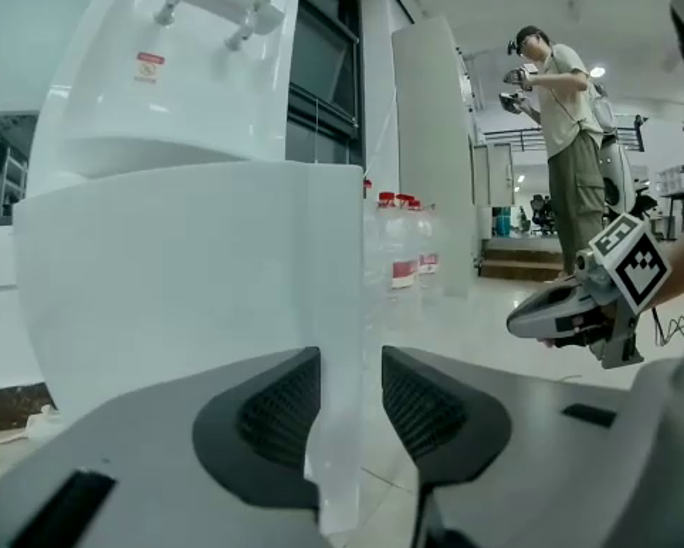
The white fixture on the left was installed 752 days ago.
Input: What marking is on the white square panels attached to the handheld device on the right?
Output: A black-and-white square marker pattern
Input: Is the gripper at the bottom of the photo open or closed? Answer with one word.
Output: Open
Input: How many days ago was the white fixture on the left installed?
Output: The white fixture on the left was installed 752 days ago.
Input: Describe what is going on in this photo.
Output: A gripper with dark ribbed pads is held in front of a large white fixture in a bright indoor room. Large clear bottles with red caps stand on the floor behind it. On the right, a person in a light shirt and green trousers stands holding some devices, and another handheld device is visible closer to the camera.
Input: Now determine: the spot seen at [341, 345] or the surface at [200, 60], which is farther from the camera?
Output: The surface at [200, 60].
